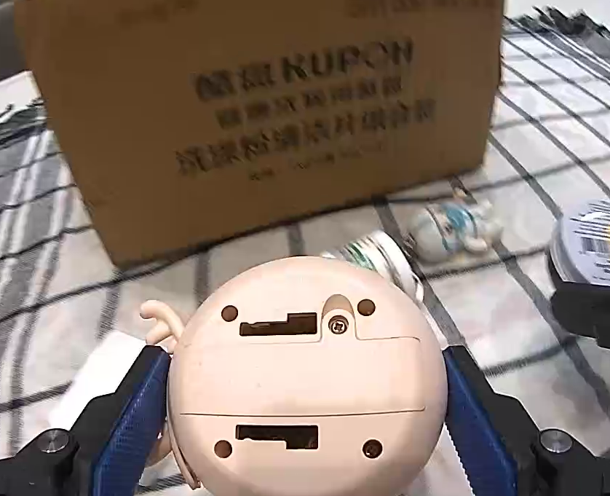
> Could you work out the distance between pixel 232,359 and pixel 34,5? (Unit: centimetres) Roughly is fine.
15
> Find the distance between pixel 47,336 and pixel 445,318. (Unit: centimetres) Roughly is fine.
20
> Is the distance from the camera to pixel 281,341 smaller than the distance from the camera to pixel 34,5? Answer yes or no.
Yes.
> I want to know how far pixel 255,51 is from pixel 281,341. (Unit: centimetres) Roughly is fine.
13
> Is pixel 47,336 at less than 30 centimeters from the camera? Answer yes or no.
Yes.
> Now determine: pixel 336,36 or pixel 232,359, which is farther from the camera?
pixel 336,36
